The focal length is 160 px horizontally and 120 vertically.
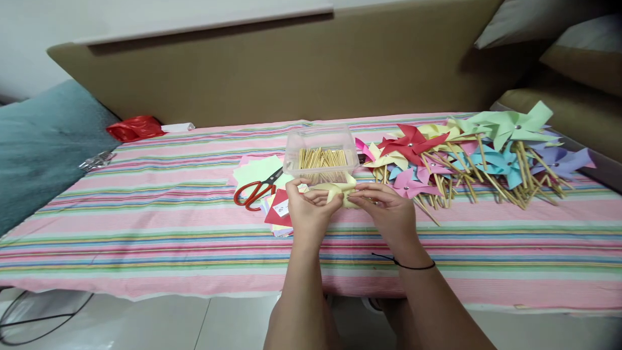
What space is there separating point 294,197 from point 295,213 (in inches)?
1.21

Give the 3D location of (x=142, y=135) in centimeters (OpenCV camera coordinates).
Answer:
(-72.4, -22.4, 67.8)

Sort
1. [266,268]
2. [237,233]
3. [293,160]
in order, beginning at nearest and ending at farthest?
[266,268] → [237,233] → [293,160]

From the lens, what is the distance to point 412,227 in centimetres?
21.1

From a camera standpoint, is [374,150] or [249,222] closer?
[249,222]

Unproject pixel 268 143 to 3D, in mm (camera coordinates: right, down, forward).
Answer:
(-148, -147, 562)

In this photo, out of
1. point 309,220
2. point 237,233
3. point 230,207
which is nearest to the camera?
point 309,220

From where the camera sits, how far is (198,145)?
591 mm

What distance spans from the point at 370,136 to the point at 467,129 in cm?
26.6

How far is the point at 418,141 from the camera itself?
352mm

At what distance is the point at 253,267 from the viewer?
309mm

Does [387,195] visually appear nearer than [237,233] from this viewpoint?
Yes

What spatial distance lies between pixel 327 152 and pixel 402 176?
218mm

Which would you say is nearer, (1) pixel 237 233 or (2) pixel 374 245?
(2) pixel 374 245

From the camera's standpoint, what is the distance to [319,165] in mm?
446

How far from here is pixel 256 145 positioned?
56.2 centimetres

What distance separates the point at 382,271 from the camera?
0.288 metres

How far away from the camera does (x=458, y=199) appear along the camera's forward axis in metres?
0.376

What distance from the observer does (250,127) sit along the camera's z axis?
65.1 cm

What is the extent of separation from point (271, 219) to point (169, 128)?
764mm

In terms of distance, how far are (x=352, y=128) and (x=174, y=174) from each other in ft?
2.026

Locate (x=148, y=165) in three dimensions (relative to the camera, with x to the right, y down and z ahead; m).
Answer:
(-0.557, -0.043, 0.541)

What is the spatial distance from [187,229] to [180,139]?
1.708 feet
